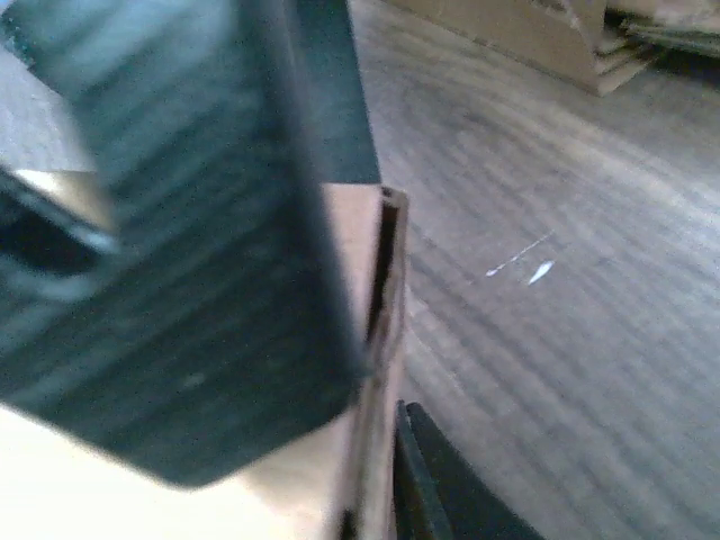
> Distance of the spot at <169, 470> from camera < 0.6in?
no
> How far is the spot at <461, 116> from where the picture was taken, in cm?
approx. 21.9cm
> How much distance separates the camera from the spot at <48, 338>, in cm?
approx. 2.3cm
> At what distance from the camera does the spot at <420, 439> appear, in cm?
approx. 7.2cm
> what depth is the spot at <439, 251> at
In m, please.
approx. 0.174m
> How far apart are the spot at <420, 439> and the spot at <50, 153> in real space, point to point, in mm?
approx. 283mm
